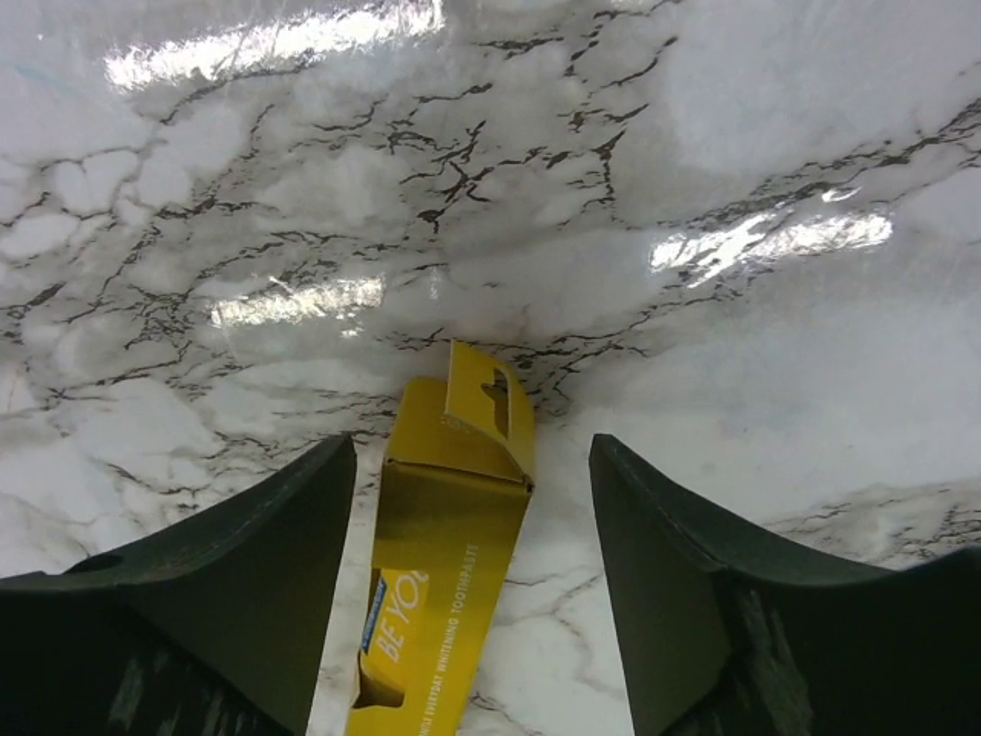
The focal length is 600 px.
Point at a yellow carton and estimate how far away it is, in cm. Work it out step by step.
Location: (457, 471)
Edge pixels: (376, 535), (511, 554)
Span in the image = sqrt((511 - 376)**2 + (554 - 535)**2) = 136 px
True span ~ 3.2 cm
Depth = focal length * true span / span in the image = 600 * 3.2 / 136 = 14.1 cm
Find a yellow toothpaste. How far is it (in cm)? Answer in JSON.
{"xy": [400, 594], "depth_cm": 16.7}
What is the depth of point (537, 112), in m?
0.13
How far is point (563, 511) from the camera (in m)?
0.18
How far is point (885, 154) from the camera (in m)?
0.13
